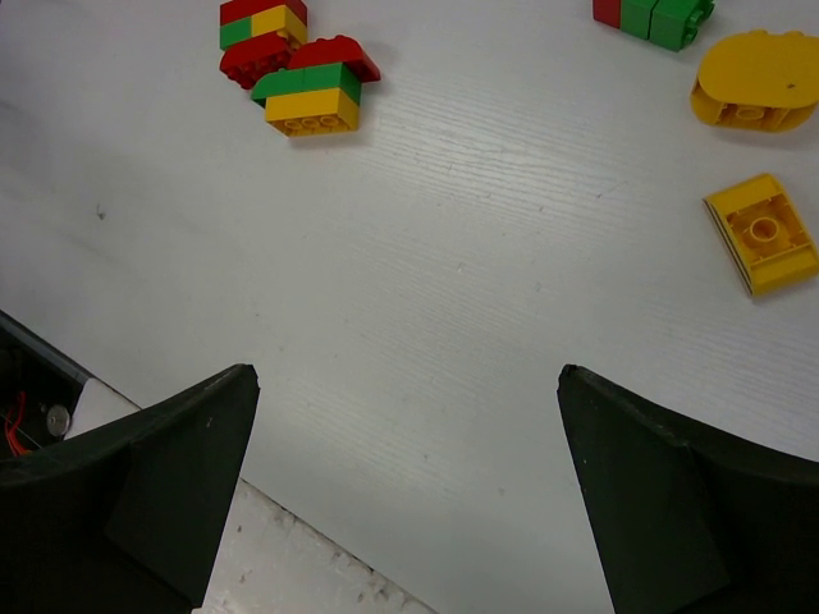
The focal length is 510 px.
Prompt: Within the camera frame, is the yellow lego located at (763, 230) situated up or down from the yellow brick located at (323, 111)?
Response: down

Prompt: Seen from the wrist camera, is moving the yellow brick located at (323, 111) toward the yellow lego located at (763, 230) a move to the right or to the left?
Response: right

Prompt: If the gripper were moved 0.1 metres forward, would its fingertips stop short of the yellow brick located at (323, 111)? Return a boolean.
Response: true

